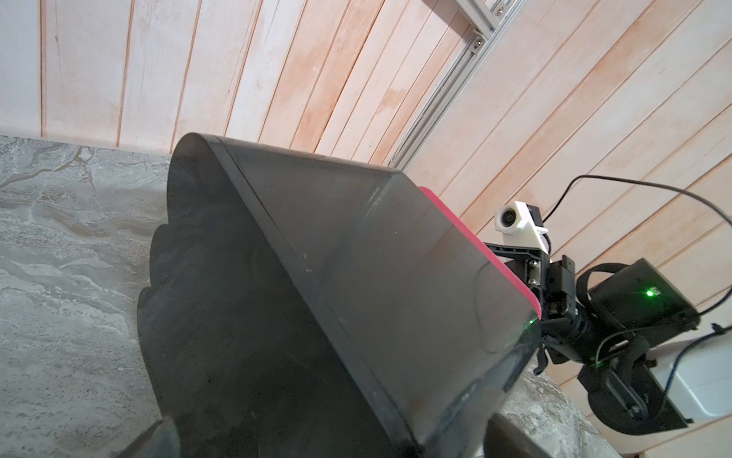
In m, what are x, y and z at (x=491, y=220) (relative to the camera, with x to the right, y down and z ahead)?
(0.274, -0.015, 0.746)

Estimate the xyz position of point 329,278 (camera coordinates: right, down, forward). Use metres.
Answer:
(-0.015, 0.018, 0.122)

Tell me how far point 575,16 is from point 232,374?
800mm

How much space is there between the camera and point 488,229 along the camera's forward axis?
2.457ft

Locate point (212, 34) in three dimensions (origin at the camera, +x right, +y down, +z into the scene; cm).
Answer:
(-20.2, -23.5, 40.2)

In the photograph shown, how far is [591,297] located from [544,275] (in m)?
0.057

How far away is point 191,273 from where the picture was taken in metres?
0.159

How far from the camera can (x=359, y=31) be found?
54.9 centimetres

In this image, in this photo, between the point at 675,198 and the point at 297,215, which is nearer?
the point at 297,215

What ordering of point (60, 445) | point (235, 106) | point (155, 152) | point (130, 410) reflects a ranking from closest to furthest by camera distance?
point (60, 445), point (130, 410), point (155, 152), point (235, 106)

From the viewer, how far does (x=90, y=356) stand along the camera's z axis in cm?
20.3

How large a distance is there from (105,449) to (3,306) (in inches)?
4.94

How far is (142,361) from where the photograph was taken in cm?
22.1

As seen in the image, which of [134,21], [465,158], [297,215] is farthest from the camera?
[465,158]

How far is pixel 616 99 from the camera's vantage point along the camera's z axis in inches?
24.58

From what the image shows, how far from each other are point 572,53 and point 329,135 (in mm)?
473

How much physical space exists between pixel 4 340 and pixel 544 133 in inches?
32.15

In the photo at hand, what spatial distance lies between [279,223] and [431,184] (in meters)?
0.725

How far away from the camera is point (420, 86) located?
736 millimetres

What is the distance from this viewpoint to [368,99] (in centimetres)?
66.2

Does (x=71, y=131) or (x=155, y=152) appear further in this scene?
(x=155, y=152)

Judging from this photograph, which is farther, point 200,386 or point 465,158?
point 465,158

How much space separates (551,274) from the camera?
341 millimetres
